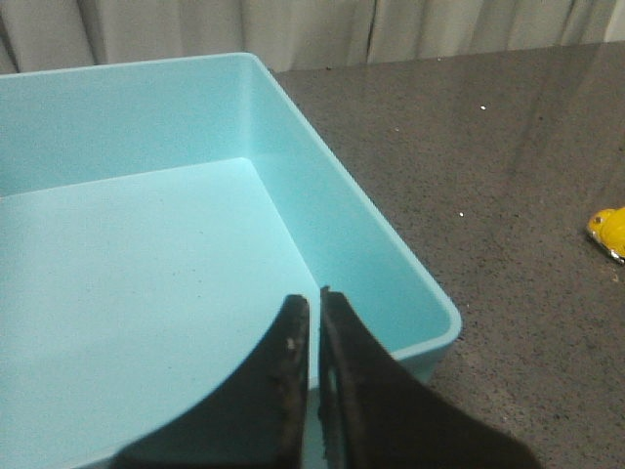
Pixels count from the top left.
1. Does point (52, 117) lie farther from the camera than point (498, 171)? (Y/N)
N.
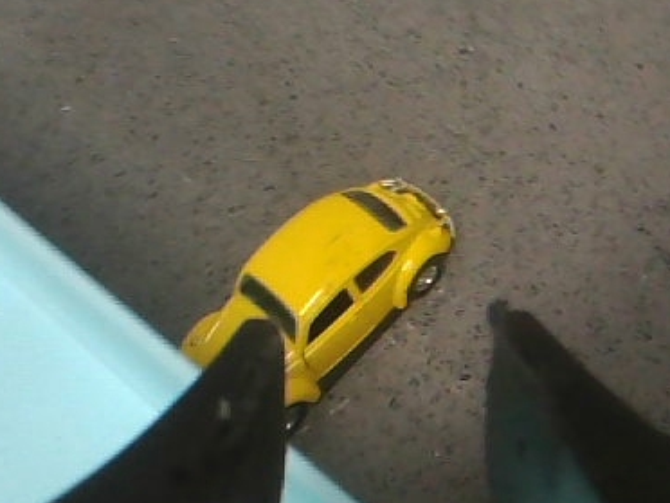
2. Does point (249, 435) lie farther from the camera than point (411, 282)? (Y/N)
N.
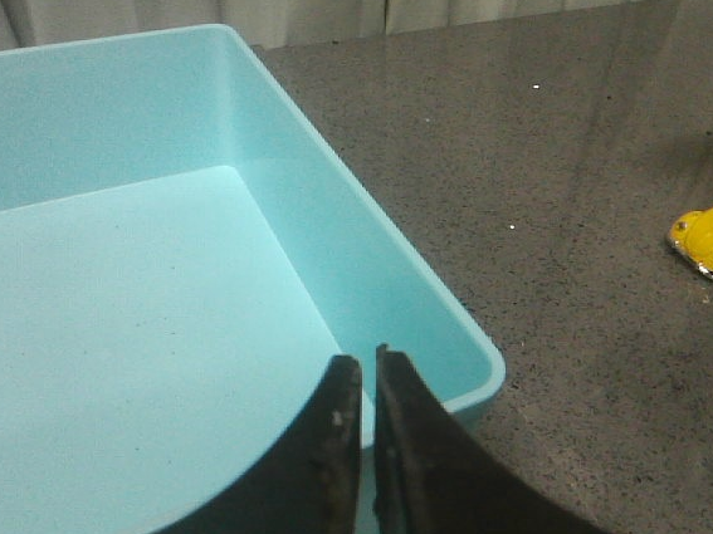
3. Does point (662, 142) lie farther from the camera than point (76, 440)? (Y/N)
Y.
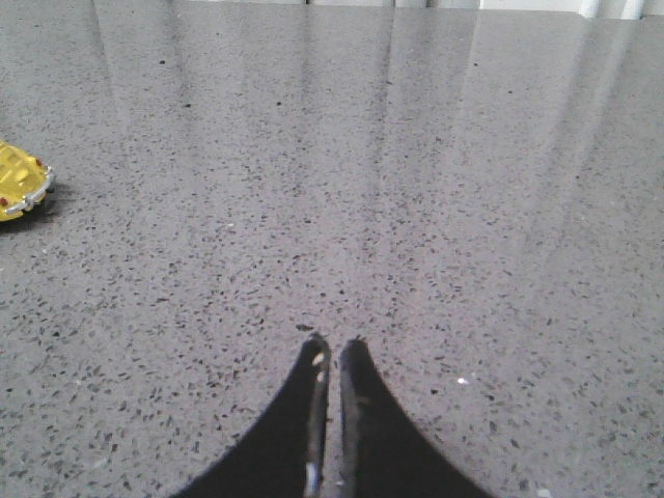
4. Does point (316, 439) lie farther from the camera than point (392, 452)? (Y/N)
Y.
